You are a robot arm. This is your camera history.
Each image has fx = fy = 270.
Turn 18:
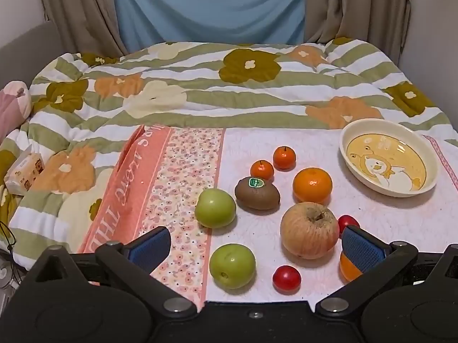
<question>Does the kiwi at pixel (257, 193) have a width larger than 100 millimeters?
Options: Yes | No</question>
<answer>No</answer>
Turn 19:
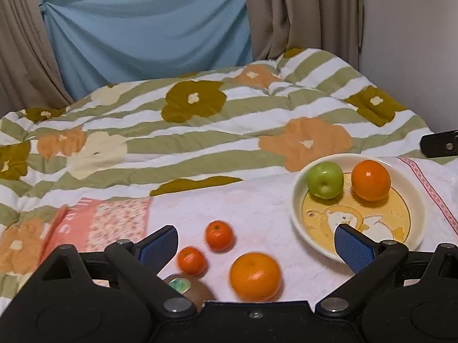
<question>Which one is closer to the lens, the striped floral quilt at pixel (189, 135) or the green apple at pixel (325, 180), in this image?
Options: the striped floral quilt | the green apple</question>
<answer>the green apple</answer>
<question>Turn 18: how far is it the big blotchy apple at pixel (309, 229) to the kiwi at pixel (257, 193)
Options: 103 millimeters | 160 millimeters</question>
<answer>103 millimeters</answer>
